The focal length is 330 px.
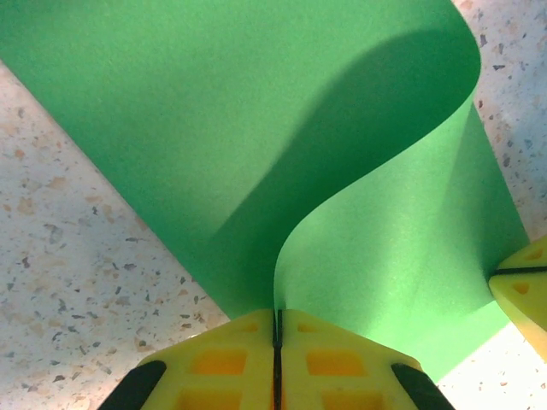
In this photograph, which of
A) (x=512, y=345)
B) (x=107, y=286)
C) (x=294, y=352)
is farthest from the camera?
(x=512, y=345)

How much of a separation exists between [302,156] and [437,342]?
3.39 inches

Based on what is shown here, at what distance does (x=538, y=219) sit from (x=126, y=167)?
13.8 cm

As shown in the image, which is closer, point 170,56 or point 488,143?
point 170,56

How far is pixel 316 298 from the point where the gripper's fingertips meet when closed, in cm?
1.5

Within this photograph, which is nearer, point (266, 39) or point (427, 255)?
point (266, 39)

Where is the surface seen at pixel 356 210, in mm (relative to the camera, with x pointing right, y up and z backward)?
(24, -2, -96)

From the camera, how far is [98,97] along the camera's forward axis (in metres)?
0.08

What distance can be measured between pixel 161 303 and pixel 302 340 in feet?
0.14

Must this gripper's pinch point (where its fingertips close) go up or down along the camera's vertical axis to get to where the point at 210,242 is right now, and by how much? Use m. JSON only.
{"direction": "up", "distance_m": 0.024}

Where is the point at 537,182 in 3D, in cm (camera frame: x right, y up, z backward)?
(9.3, 0.8, -11.6)

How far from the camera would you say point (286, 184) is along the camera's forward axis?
3.61 inches

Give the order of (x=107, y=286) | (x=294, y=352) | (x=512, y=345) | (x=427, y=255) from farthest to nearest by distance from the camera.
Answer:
(x=512, y=345)
(x=427, y=255)
(x=107, y=286)
(x=294, y=352)

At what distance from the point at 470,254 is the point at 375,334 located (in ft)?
0.14

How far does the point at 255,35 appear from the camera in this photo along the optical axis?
8.1 centimetres

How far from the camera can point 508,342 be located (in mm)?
130

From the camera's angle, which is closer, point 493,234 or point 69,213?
point 69,213

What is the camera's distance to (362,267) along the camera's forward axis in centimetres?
10.0

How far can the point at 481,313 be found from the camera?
12.1 cm

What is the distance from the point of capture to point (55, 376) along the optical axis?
9.0cm

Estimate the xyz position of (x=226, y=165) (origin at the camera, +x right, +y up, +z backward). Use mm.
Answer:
(-12, 10, -87)

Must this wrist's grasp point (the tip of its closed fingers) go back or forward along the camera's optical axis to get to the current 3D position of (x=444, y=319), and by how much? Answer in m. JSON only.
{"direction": "forward", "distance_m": 0.024}

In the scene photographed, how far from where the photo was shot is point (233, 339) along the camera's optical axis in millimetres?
72

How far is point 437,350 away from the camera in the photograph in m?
0.12

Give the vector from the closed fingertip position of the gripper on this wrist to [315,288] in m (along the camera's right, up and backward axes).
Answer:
(0.011, 0.009, -0.005)

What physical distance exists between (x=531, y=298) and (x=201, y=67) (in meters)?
0.12
